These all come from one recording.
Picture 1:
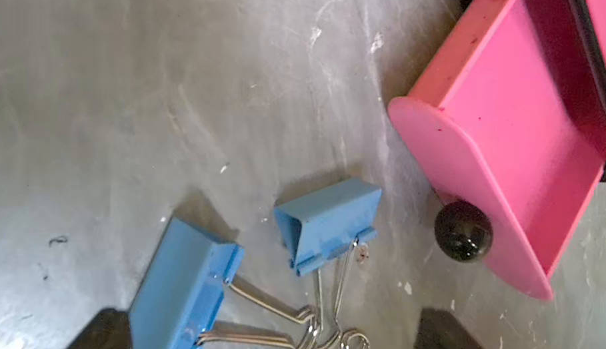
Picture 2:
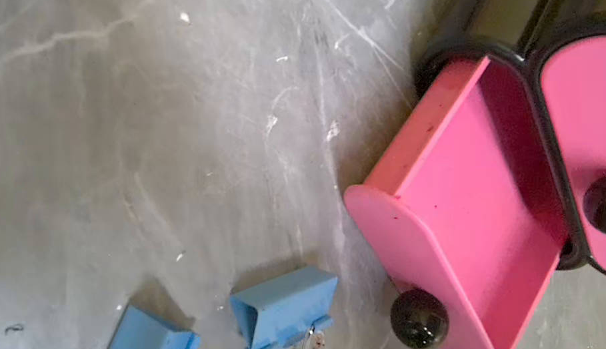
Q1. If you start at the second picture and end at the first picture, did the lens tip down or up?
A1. down

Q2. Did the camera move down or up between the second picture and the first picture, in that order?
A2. down

